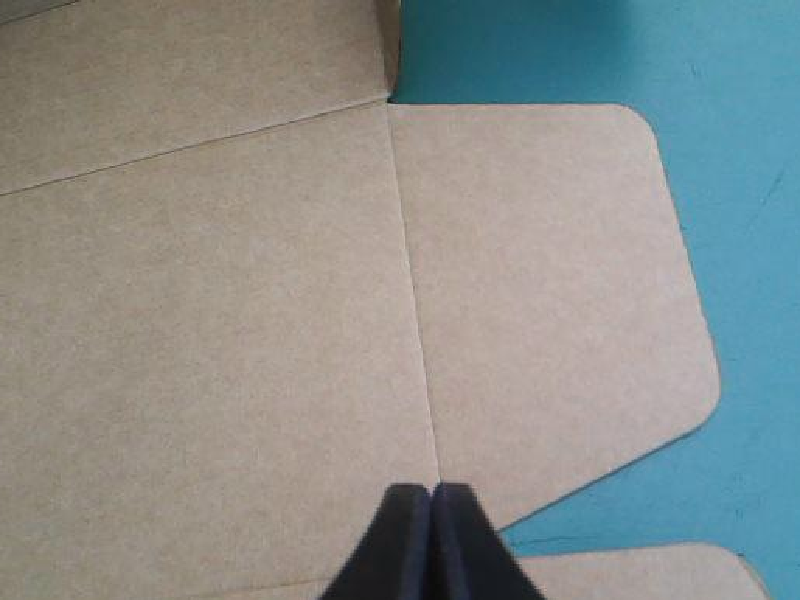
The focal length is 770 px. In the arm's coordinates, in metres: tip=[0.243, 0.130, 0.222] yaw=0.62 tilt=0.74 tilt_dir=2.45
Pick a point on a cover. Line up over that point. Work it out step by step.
Cover: pixel (555, 280)
Where the gripper would land: (519, 579)
Offset right in the image: about 0.017 m
Offset up in the image: about 0.102 m
Image right, in the arm's axes = (cos(yaw), sin(yaw)) = (cos(0.62), sin(0.62)) = (0.814, 0.581)
Image up, in the arm's axes = (-sin(yaw), cos(yaw)) = (-0.581, 0.814)
Move = offset right * image right + offset up * image up = 0.017 * (0.814, 0.581) + 0.102 * (-0.581, 0.814) = (-0.045, 0.093) m
Goal = tip + move = (0.243, 0.130) + (-0.045, 0.093) = (0.198, 0.223) m
Distance to move = sqrt((-0.045)^2 + 0.093^2) = 0.103 m
Already lined up (within 0.02 m)? 0.103 >= 0.02, so no
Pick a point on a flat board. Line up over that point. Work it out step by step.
Flat board: pixel (160, 311)
Where the gripper would land: (519, 579)
Offset right in the image: about -0.138 m
Offset up in the image: about 0.101 m
Image right, in the arm's axes = (cos(yaw), sin(yaw)) = (cos(0.62), sin(0.62)) = (0.814, 0.581)
Image up, in the arm's axes = (-sin(yaw), cos(yaw)) = (-0.581, 0.814)
Move = offset right * image right + offset up * image up = -0.138 * (0.814, 0.581) + 0.101 * (-0.581, 0.814) = (-0.171, 0.002) m
Goal = tip + move = (0.243, 0.130) + (-0.171, 0.002) = (0.072, 0.132) m
Distance to move = sqrt((-0.171)^2 + 0.002^2) = 0.171 m
Already lined up (within 0.02 m)? 0.171 >= 0.02, so no
